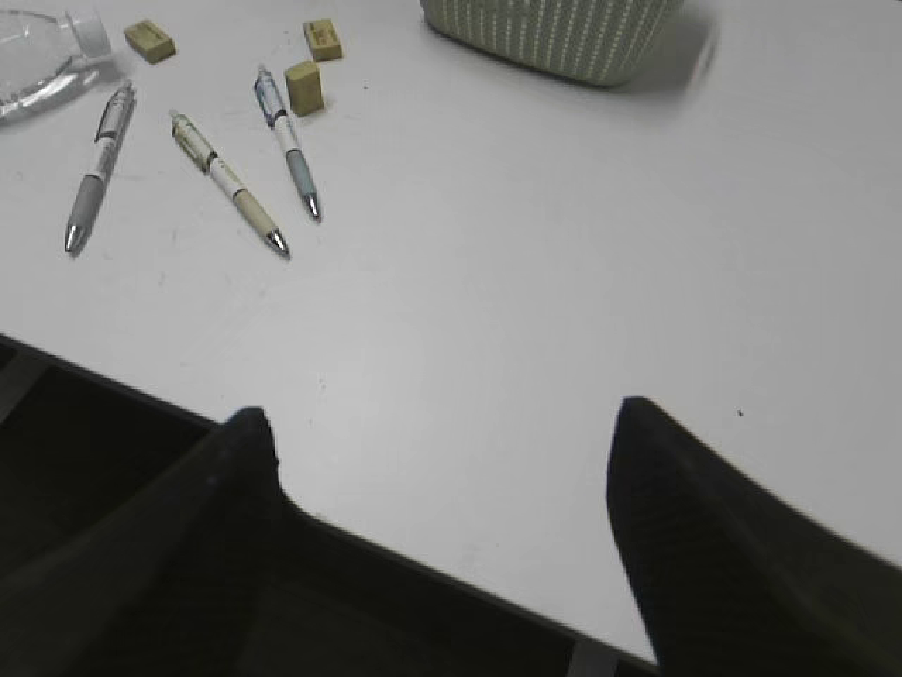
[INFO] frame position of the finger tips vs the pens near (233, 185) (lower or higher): lower
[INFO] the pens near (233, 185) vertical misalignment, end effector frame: down 3.4 centimeters
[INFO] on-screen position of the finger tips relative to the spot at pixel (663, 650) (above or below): above
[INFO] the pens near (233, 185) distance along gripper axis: 33.4 centimeters
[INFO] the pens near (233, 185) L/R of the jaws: left
